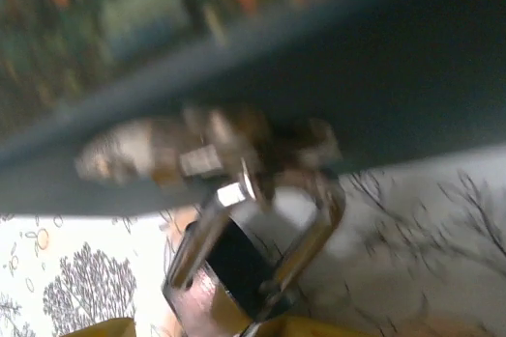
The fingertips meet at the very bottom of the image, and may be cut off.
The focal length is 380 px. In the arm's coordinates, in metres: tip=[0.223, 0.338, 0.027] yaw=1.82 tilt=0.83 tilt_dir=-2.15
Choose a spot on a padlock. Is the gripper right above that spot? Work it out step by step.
Padlock: pixel (225, 278)
Where the gripper would land: (208, 333)
Error right in the picture ≈ 0.010 m
Error up in the picture ≈ 0.014 m
Picture right, in the arm's axes = (cos(yaw), sin(yaw)) = (cos(1.82), sin(1.82)) = (-0.247, 0.969)
Picture up, in the arm's axes = (-sin(yaw), cos(yaw)) = (-0.969, -0.247)
Move = error right × picture right + error up × picture up = 0.010 × (-0.247, 0.969) + 0.014 × (-0.969, -0.247) = (-0.016, 0.006) m
New position = tip + move = (0.223, 0.338) + (-0.016, 0.006) = (0.207, 0.344) m
Distance to move = √((-0.016)² + 0.006²) = 0.017 m
Lined up (within 0.02 m)? 0.017 < 0.02, so yes
